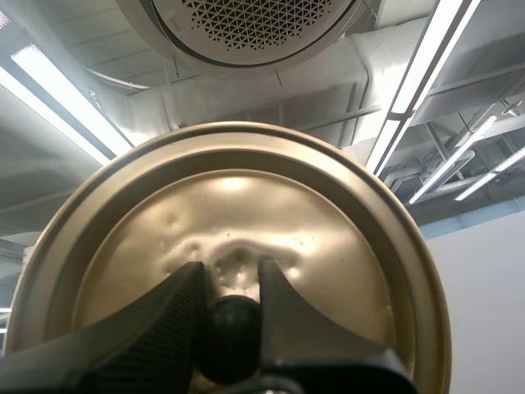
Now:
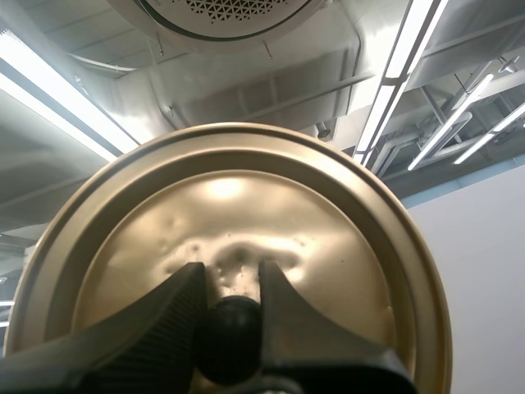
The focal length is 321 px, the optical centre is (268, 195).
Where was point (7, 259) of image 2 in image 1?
[4, 264]
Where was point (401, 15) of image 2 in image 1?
[409, 54]
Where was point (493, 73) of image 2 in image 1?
[496, 115]
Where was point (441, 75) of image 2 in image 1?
[446, 114]
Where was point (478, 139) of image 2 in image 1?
[480, 177]
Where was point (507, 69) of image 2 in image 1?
[510, 112]
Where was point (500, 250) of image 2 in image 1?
[501, 294]
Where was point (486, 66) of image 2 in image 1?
[490, 108]
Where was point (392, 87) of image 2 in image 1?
[397, 121]
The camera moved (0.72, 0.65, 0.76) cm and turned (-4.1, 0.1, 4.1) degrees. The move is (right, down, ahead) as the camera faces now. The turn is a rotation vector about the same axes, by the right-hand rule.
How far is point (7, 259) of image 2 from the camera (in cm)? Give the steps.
Match in image 1: (4, 264)
Lens distortion: small
With the camera's turn undone = (4, 264) rotated by (4.1, -0.1, -4.1) degrees = (12, 259)
Shift in x = 12 − 7 = 5 px, too small to triangulate
Depth by eye ≈ 357.0 cm
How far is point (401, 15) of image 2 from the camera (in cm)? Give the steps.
Match in image 1: (409, 54)
Lens distortion: small
With the camera's turn undone = (409, 54) rotated by (4.1, -0.1, -4.1) degrees = (402, 16)
Shift in x = 402 − 401 = 1 px, too small to triangulate
Depth by eye ≈ 195.1 cm
